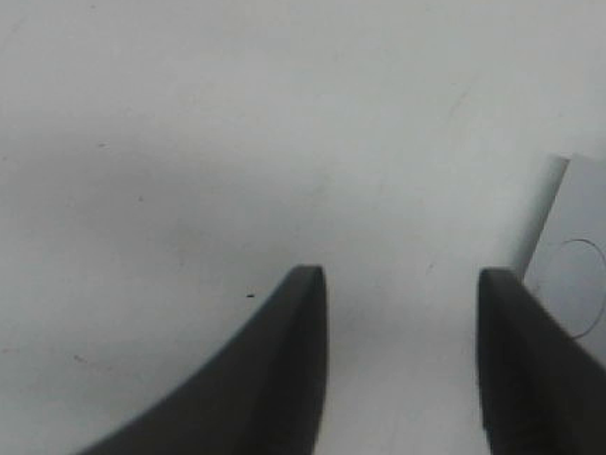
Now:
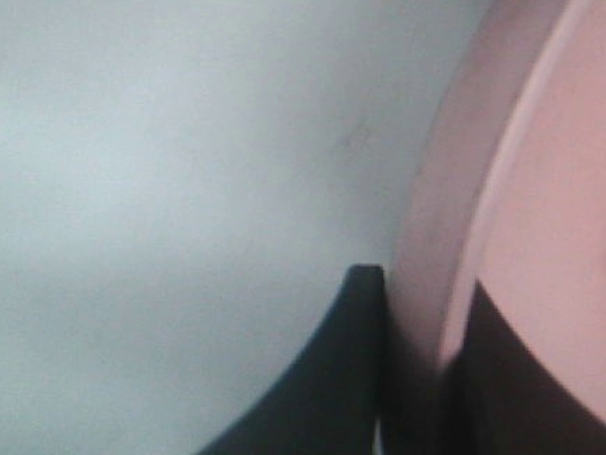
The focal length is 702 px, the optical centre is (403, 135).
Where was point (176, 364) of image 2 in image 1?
[522, 20]
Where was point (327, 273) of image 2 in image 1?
out of view
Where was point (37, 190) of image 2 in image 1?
out of view
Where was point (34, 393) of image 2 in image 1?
[429, 33]
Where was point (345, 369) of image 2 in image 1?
on the gripper
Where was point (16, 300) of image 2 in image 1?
out of view
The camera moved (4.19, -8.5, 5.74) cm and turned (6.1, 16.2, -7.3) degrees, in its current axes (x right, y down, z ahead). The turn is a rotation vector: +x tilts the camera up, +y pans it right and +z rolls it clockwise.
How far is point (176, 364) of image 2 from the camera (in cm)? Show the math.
In image 1: (522, 20)
Lens distortion: small
With the camera's turn undone = (522, 20) rotated by (-6.1, -16.2, 7.3) degrees = (331, 100)
Parallax in y = 100 − 364 = -264 px
Pixels from centre = 100 − 135 = -35 px
Depth = (focal length × move down − pixels from centre × move ahead) / parallax = (702 × (-8.5) − (-35) × 5.74) / (-264) = (-5967 − (-200.9)) / (-264) = -5766.1 / (-264) = 21.8 cm
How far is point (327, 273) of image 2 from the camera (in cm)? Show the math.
In image 1: out of view, so can't triangulate
Depth ≈ 24.7 cm
